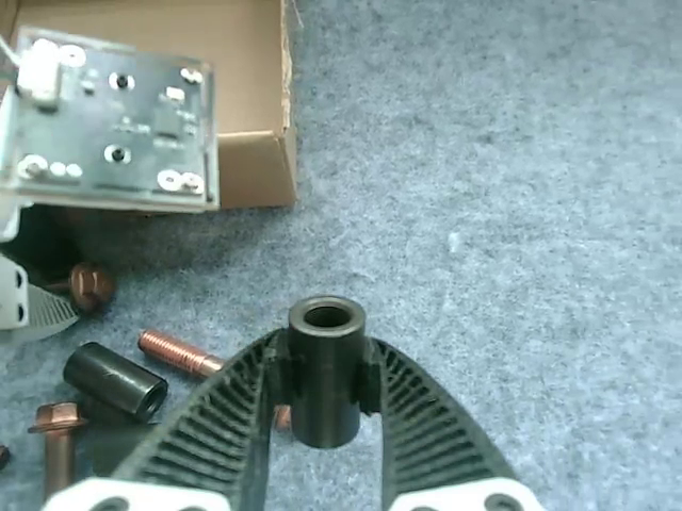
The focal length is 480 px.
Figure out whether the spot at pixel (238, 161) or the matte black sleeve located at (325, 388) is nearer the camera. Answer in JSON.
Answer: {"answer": "matte black sleeve located at (325, 388)"}
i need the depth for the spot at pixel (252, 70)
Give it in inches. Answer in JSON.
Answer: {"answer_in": 9.5}
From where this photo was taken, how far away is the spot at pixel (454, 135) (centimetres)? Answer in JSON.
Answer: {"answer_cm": 22.7}
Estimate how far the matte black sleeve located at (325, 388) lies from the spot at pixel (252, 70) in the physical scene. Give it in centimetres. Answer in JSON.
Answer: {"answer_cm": 18.5}
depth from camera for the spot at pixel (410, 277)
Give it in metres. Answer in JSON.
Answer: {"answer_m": 0.204}
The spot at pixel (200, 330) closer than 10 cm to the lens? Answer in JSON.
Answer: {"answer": false}
